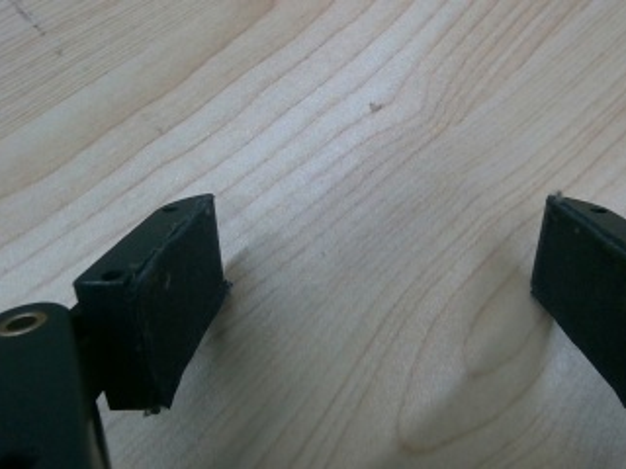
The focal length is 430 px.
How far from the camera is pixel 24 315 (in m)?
0.070

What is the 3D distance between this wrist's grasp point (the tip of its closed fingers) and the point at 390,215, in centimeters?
1.1

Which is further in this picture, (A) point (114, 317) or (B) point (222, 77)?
(B) point (222, 77)

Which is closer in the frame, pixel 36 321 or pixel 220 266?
pixel 36 321

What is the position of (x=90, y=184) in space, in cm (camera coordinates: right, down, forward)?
(-6.4, -1.5, 12.9)

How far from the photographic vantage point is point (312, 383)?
107mm

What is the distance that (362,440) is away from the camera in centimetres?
10.2

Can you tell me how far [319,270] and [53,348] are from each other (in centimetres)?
6.5

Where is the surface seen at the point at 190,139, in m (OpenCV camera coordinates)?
(-0.036, -0.029, 0.131)

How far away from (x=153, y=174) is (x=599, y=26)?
156mm

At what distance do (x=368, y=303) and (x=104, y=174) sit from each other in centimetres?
8.6

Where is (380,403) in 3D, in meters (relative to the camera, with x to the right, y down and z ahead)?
(0.017, 0.042, 0.105)

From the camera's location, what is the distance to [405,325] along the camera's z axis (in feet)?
0.358

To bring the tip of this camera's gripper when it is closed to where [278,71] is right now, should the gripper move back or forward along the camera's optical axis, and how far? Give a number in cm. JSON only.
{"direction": "forward", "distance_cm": 2.9}

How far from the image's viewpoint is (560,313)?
0.281 ft

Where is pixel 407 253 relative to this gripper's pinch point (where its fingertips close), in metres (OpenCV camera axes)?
(0.006, 0.003, 0.004)

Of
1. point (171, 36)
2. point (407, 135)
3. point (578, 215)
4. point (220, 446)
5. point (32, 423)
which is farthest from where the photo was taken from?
point (171, 36)

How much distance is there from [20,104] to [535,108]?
161 millimetres

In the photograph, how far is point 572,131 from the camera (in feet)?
0.404

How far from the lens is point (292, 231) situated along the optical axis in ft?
0.389

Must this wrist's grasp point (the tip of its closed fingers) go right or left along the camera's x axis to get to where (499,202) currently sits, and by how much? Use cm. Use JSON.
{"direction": "right", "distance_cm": 3.4}

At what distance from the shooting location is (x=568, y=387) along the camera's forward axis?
0.102 meters

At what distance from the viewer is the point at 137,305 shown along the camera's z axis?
6.8 centimetres

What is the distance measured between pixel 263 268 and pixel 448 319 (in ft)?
0.168

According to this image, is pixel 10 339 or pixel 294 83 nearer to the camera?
pixel 10 339

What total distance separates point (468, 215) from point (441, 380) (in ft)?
0.149

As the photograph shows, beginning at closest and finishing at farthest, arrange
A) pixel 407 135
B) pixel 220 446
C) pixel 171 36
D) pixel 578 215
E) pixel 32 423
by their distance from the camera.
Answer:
pixel 32 423
pixel 578 215
pixel 220 446
pixel 407 135
pixel 171 36
